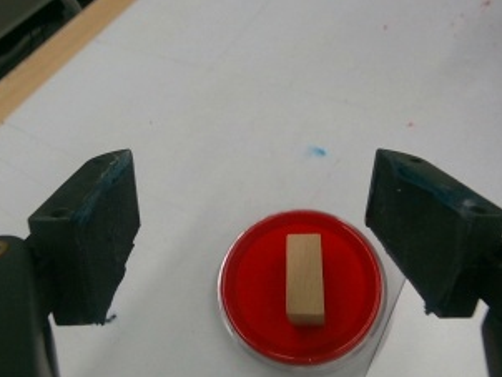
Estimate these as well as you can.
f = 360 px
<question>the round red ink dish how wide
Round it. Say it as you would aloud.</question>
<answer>Eight centimetres</answer>
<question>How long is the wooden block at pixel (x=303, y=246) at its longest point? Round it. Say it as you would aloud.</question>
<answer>Four centimetres</answer>
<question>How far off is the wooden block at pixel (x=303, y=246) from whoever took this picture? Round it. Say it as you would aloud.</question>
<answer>Sixteen centimetres</answer>
